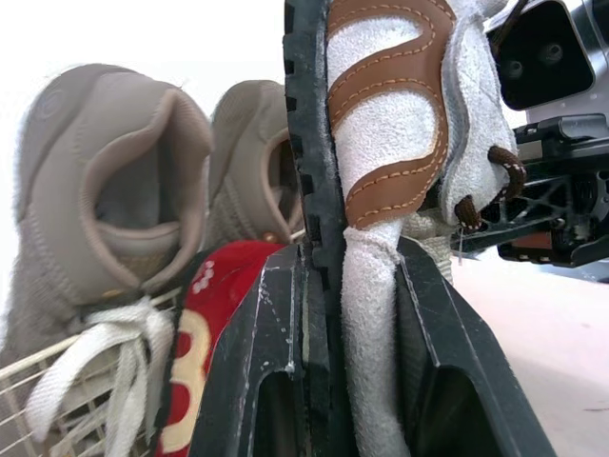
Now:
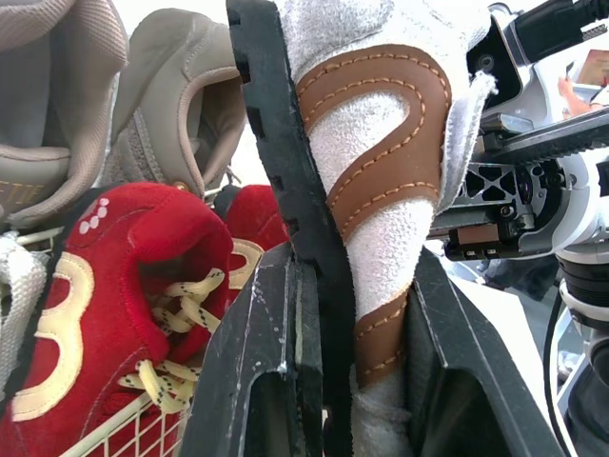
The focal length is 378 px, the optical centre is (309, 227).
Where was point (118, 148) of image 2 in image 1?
[215, 211]
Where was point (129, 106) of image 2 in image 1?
[220, 173]
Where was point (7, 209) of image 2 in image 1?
[140, 279]
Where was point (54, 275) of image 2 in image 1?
[179, 330]
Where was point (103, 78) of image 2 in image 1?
[197, 162]
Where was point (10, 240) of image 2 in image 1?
[146, 303]
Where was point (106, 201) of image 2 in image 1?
[211, 263]
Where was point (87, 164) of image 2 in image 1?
[193, 233]
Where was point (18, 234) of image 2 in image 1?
[150, 298]
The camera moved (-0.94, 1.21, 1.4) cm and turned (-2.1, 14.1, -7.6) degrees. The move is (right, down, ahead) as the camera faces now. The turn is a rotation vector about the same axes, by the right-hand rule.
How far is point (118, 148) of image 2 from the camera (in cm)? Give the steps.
Match in image 1: (215, 211)
Lens distortion: small
Without the rotation = (215, 211) rotated by (2.1, -14.1, 7.6) degrees = (112, 175)
Shift in y = 175 - 148 = 27 px
Pixels from centre = 175 - 227 = -52 px
Depth = (focal length * move down - pixels from centre * move ahead) / shift = (378 * 1.21 - (-52) * 1.4) / 27 = (457.38 - (-72.8)) / 27 = 530.18 / 27 = 19.6 cm
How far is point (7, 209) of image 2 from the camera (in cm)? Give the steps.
Match in image 1: (140, 279)
Lens distortion: too large to triangulate
Depth ≈ 14.1 cm
